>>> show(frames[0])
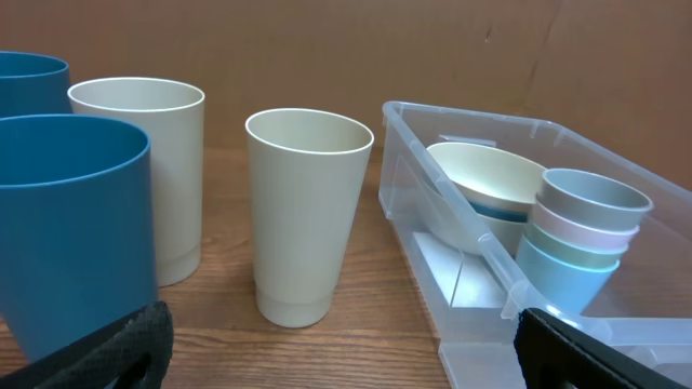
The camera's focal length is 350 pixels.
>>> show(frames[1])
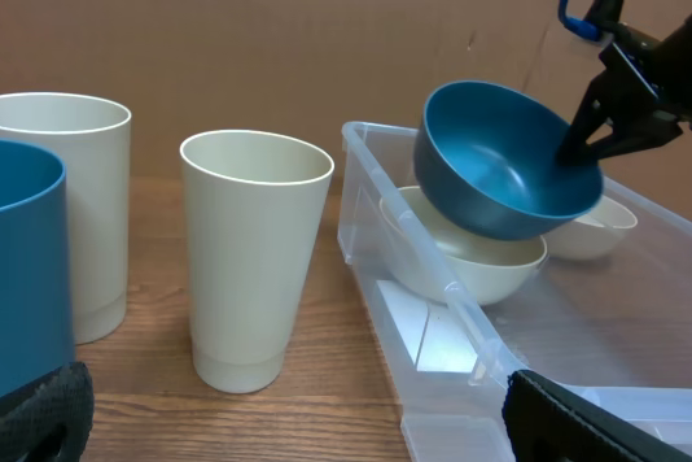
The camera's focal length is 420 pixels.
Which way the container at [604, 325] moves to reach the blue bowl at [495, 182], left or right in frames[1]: left.
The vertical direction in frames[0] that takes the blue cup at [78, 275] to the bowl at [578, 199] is up.
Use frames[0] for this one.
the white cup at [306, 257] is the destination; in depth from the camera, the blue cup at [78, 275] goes farther
